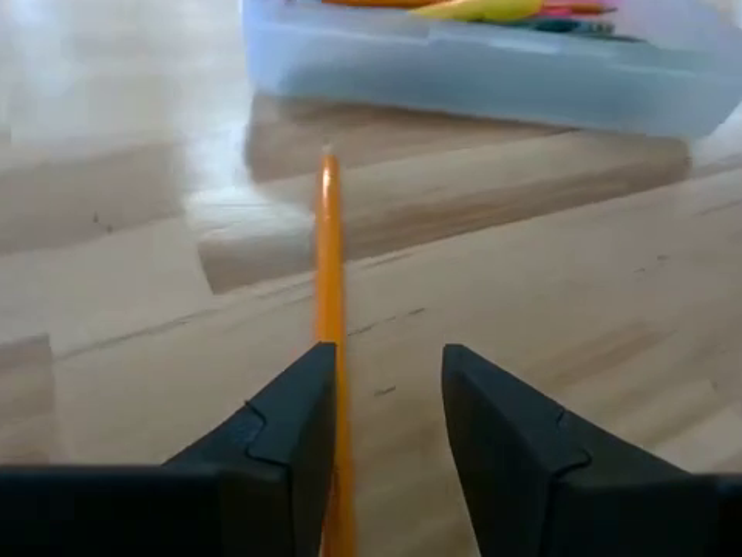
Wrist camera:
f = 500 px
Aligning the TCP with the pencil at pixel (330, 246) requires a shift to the left.
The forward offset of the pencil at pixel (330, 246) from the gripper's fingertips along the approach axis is 47 mm.
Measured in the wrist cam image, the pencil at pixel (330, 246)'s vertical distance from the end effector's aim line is 14 mm up.
